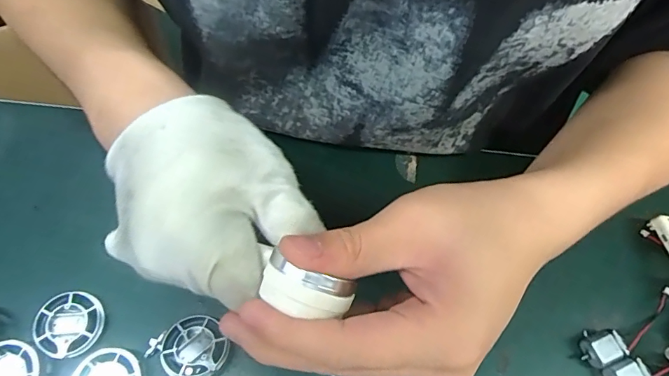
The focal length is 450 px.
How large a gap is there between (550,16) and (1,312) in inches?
14.10

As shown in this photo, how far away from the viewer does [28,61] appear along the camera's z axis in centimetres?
79.9

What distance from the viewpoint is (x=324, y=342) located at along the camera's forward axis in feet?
0.53

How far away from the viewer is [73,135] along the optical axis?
0.33 m

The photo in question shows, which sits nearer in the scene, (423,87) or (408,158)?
(423,87)

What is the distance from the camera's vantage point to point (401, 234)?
6.93 inches

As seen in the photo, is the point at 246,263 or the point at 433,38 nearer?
the point at 246,263

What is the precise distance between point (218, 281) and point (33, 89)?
78.2 centimetres

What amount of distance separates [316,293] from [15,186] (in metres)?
0.26

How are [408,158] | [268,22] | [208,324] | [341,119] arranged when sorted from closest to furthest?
1. [268,22]
2. [208,324]
3. [341,119]
4. [408,158]

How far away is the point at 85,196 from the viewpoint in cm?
31.9

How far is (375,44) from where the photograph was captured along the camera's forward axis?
254 mm

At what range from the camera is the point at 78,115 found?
1.120 feet

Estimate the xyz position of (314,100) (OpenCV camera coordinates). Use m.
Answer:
(-0.013, -0.058, 0.300)

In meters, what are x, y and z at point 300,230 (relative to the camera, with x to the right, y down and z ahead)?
(-0.015, 0.018, 0.193)

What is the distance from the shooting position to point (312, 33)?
25.0 cm

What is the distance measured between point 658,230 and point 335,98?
242mm

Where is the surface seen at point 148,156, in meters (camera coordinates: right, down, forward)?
(-0.080, -0.013, 0.195)

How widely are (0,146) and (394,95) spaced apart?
0.941ft

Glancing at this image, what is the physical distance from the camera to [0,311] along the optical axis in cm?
28.2

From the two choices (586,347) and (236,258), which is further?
(586,347)

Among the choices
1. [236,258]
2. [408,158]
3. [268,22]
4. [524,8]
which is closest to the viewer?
[236,258]

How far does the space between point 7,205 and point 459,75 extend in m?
0.31
